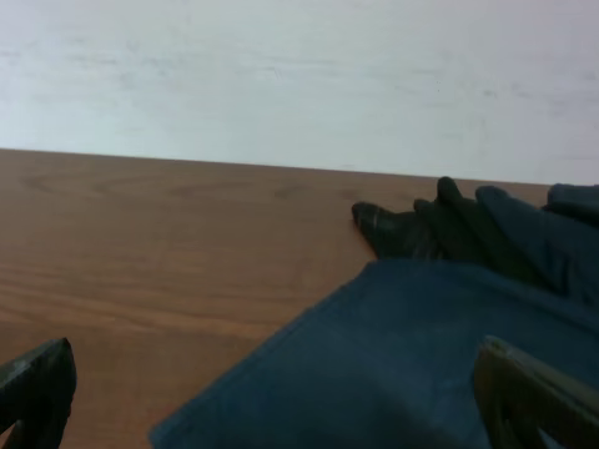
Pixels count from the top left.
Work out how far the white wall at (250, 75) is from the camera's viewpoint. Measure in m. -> 0.536 metres
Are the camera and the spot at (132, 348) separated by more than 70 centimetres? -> No
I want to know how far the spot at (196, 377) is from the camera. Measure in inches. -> 11.1 inches
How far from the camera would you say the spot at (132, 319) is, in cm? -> 32.0 centimetres
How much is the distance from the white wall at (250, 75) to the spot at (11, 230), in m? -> 0.340 metres
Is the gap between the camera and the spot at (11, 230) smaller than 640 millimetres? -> Yes
